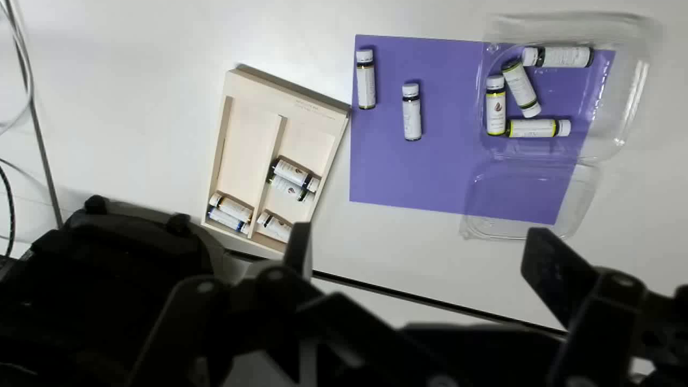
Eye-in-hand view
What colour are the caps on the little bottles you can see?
The caps are white.
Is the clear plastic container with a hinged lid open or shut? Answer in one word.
Open
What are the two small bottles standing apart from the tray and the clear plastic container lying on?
The purple sheet
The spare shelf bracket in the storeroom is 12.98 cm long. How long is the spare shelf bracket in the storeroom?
12.98 cm
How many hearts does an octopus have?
An octopus has three hearts.
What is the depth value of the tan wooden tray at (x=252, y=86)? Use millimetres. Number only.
569
